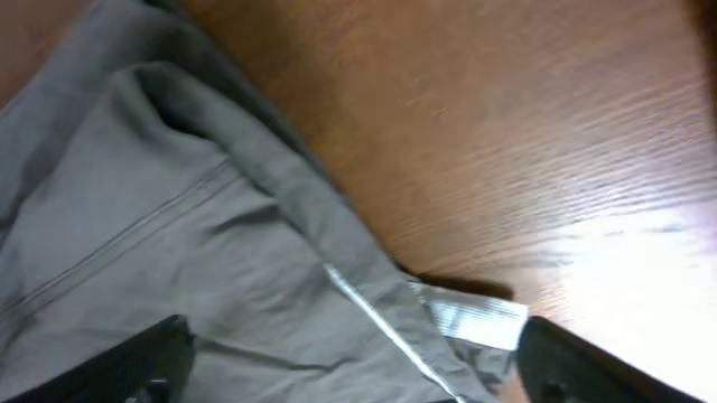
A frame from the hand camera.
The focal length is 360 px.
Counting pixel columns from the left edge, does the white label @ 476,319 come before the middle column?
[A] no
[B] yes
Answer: [A]
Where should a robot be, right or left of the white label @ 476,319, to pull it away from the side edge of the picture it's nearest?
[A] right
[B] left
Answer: [B]
